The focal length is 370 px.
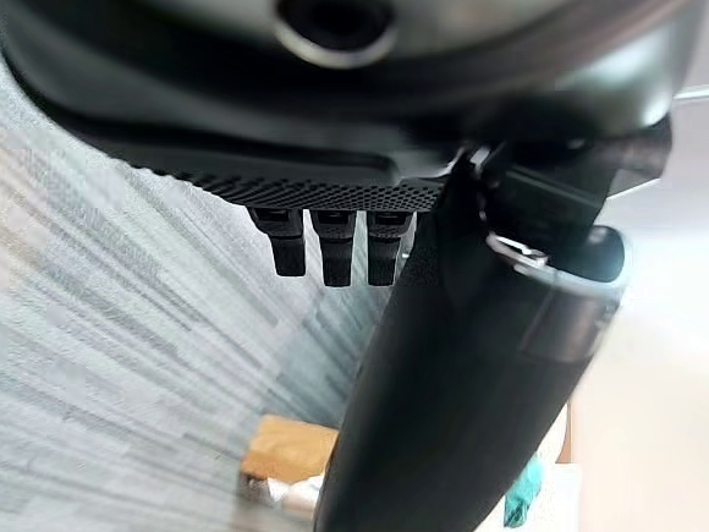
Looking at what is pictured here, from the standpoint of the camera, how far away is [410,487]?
7.5 centimetres

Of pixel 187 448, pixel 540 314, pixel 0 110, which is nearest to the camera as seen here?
pixel 540 314

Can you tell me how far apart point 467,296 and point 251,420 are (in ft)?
3.740

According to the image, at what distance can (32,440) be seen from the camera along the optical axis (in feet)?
2.149

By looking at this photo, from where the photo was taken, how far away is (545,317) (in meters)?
0.059

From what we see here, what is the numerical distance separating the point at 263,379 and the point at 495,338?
44.46 inches

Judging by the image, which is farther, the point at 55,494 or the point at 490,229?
the point at 55,494

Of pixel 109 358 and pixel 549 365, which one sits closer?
pixel 549 365

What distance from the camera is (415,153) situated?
0.061m

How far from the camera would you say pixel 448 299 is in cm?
6.5

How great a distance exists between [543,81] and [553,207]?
22 mm

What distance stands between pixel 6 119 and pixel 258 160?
0.771 meters

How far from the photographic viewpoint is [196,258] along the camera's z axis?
905 millimetres

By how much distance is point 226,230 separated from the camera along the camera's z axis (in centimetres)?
97.5

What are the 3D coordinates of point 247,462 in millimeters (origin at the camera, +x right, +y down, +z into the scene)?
(-303, 561, 1056)

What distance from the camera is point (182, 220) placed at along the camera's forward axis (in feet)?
2.857

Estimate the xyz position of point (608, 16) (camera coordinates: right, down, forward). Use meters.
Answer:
(0.029, -0.029, 0.042)

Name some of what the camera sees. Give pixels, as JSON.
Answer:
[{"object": "wooden bed leg", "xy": [289, 447]}]
